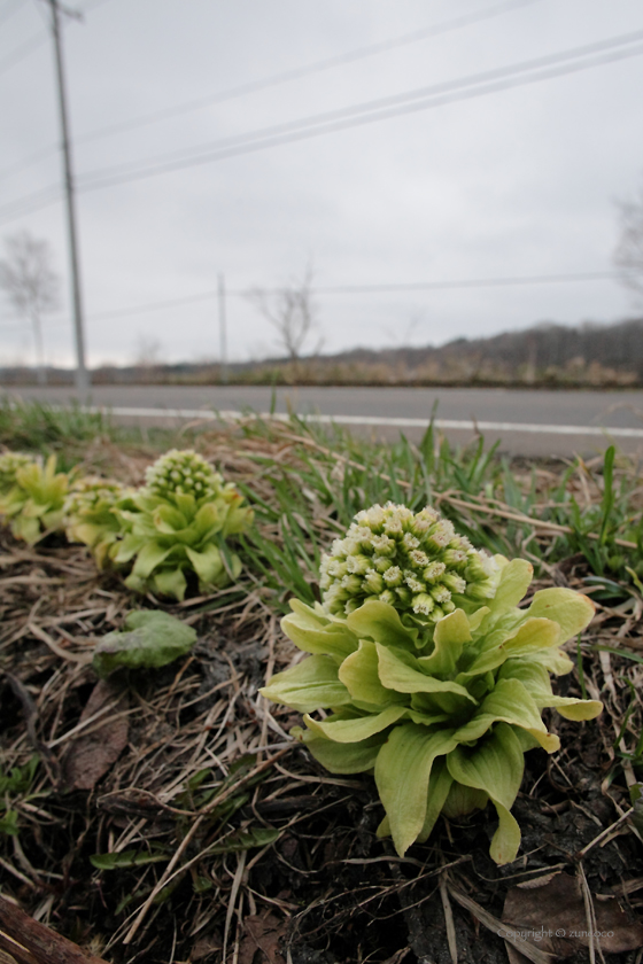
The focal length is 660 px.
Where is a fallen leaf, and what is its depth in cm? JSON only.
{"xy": [99, 738], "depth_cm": 37.8}
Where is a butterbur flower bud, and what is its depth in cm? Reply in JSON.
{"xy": [405, 565], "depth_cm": 27.9}
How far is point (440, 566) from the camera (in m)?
0.272
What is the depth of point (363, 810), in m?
0.296
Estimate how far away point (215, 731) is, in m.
0.366
